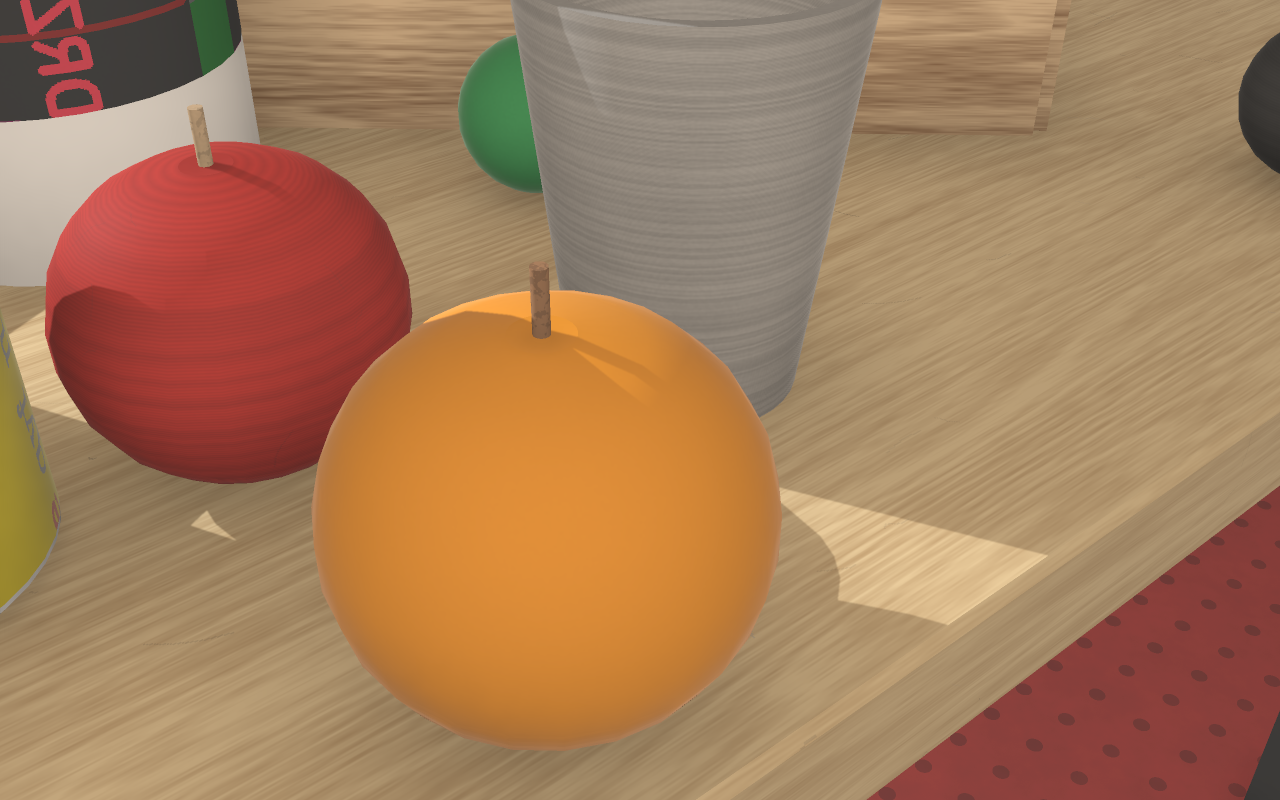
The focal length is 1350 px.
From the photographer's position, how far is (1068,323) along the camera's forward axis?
298 millimetres

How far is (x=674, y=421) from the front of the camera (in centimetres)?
17.1

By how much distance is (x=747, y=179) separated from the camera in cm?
22.7

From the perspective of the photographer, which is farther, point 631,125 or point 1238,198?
point 1238,198

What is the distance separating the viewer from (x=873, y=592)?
0.743 ft

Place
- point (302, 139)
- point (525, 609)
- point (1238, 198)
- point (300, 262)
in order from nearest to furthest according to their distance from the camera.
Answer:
point (525, 609) → point (300, 262) → point (1238, 198) → point (302, 139)

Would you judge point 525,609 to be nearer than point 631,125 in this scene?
Yes

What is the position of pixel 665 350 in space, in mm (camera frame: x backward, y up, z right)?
(-180, 7, 3)

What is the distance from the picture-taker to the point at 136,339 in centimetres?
21.4

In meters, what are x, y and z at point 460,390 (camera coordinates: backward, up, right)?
(-0.170, 0.001, -0.023)

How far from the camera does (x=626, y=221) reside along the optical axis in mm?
234

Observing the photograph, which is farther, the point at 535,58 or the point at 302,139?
the point at 302,139

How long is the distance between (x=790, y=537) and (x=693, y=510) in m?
0.07

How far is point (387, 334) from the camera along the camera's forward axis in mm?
234

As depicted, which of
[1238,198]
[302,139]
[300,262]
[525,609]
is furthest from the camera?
[302,139]

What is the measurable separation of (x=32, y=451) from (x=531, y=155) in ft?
0.48

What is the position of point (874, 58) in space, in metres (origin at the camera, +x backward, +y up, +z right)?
(-0.368, 0.093, 0.064)

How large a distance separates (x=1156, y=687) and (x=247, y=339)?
1.40 meters

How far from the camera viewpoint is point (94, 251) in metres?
0.22

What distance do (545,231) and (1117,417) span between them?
0.14m

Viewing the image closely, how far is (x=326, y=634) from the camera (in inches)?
8.57

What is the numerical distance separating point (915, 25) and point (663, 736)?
0.763 ft

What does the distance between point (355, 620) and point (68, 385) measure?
84mm
